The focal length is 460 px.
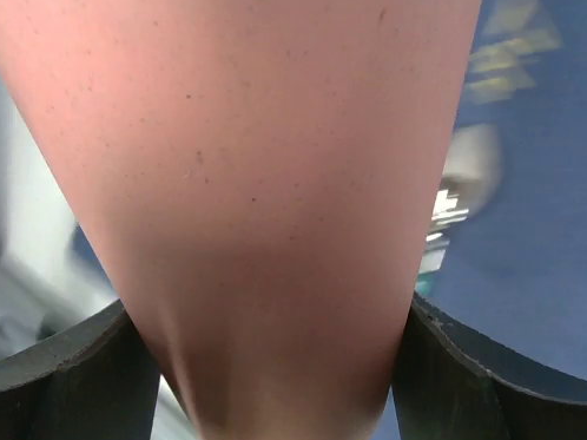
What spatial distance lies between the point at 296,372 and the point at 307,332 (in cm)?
1.3

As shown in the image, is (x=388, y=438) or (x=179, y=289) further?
(x=388, y=438)

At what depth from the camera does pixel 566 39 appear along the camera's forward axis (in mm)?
240

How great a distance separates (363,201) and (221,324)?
0.112ft

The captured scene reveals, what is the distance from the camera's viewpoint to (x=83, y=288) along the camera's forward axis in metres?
0.55

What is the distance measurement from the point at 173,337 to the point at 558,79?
246mm

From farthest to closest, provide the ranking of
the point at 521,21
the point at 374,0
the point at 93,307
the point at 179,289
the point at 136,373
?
the point at 93,307, the point at 521,21, the point at 136,373, the point at 179,289, the point at 374,0

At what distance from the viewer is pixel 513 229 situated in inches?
10.58

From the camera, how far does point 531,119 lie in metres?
0.26

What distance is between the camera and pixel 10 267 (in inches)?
25.91

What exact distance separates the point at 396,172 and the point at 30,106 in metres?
0.05

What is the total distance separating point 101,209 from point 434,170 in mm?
54

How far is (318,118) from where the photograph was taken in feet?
0.18

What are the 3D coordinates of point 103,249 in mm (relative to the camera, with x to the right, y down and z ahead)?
(-34, 5, 82)

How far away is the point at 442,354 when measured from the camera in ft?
0.31

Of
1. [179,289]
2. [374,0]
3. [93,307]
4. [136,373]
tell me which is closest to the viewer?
[374,0]

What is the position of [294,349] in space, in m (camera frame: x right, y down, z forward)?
(0.000, 0.024, 0.086)

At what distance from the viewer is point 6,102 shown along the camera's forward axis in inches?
23.34

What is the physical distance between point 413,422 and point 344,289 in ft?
0.20

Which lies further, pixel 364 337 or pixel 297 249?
pixel 364 337

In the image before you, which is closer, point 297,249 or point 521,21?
point 297,249

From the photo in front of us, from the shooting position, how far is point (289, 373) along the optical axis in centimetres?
9.1

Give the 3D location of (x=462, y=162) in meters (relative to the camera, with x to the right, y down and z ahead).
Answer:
(0.102, -0.035, 0.279)
